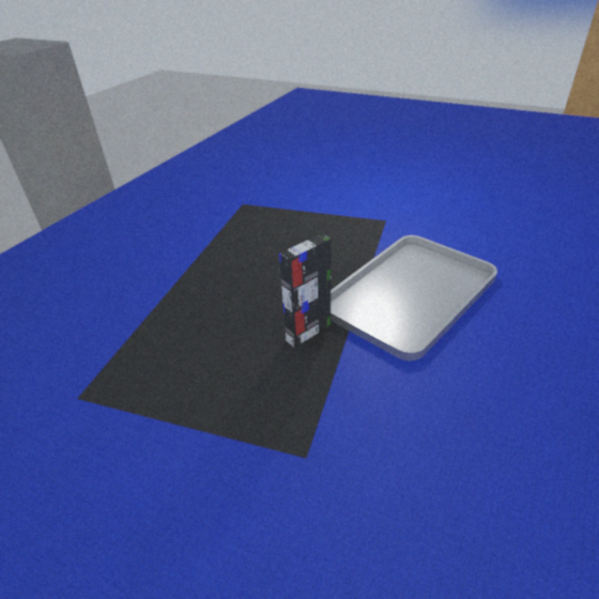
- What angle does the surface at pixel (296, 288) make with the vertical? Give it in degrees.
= 0
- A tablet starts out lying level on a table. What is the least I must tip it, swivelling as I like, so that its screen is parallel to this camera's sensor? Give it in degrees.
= 51
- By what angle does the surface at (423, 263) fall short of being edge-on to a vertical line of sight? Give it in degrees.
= 90
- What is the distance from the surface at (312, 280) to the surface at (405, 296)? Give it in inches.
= 8.7
